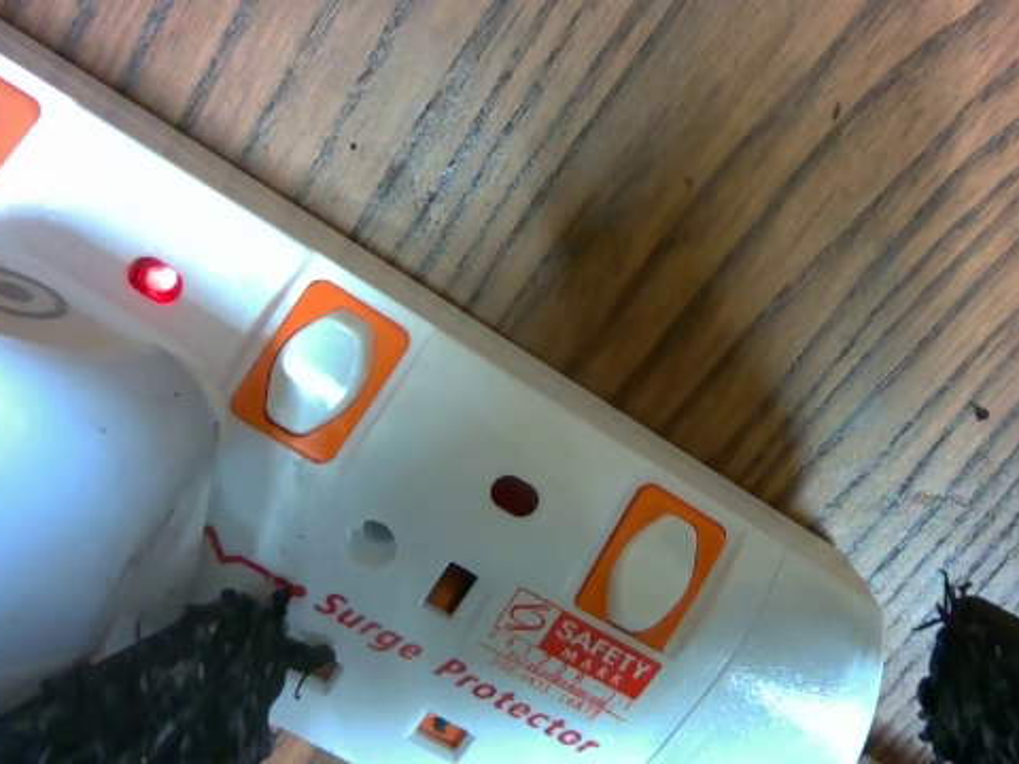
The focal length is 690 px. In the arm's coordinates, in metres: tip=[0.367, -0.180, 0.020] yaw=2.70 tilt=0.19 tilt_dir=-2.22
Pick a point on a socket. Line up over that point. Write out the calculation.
Socket: at (487, 529)
Where the gripper would land: (607, 604)
Gap right in the image ≈ -0.018 m
Gap up in the image ≈ 0.012 m
Image right, in the arm's axes = (cos(yaw), sin(yaw)) = (cos(2.70), sin(2.70)) = (-0.904, 0.427)
Image up, in the arm's axes = (-sin(yaw), cos(yaw)) = (-0.427, -0.904)
Move = gap right × image right + gap up × image up = -0.018 × (-0.904, 0.427) + 0.012 × (-0.427, -0.904) = (0.011, -0.019) m
Goal = tip + move = (0.367, -0.180) + (0.011, -0.019) = (0.378, -0.199) m
Distance to move = √(0.011² + (-0.019)²) = 0.022 m
Already lined up (within 0.02 m)? 0.022 ≥ 0.02, so no
